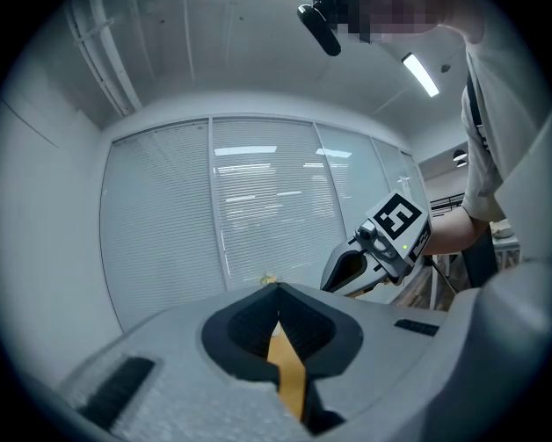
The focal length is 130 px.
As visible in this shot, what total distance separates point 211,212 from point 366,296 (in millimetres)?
1728

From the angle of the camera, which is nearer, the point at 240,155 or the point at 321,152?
the point at 240,155

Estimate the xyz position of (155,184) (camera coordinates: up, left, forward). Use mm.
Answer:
(283, 929, 792)

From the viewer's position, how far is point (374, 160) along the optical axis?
156.0 centimetres

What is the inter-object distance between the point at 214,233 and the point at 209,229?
1.79 inches

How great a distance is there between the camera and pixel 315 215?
45.27 inches

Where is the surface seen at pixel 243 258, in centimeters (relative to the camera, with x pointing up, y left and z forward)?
(-27.7, 23.4, 93.8)

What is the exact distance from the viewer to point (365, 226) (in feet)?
0.61

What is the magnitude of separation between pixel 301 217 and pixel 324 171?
55.7 centimetres

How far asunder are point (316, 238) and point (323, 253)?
147mm

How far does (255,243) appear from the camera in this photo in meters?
0.97

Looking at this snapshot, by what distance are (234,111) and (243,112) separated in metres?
0.10

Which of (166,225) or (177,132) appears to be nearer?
(166,225)

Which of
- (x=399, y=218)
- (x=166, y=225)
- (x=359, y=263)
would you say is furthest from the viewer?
(x=166, y=225)

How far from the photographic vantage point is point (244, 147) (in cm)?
104.9

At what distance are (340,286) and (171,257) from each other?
1.03 meters

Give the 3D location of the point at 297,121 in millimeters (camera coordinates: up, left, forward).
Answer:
(1088, -237, 1243)

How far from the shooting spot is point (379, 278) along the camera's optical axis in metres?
0.15

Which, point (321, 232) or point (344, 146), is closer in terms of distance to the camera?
point (321, 232)

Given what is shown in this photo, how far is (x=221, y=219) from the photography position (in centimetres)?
92.7

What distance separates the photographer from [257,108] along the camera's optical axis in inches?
44.14

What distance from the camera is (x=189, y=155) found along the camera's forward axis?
0.90m

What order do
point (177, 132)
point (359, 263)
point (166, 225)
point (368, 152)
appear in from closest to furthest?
point (359, 263), point (166, 225), point (177, 132), point (368, 152)
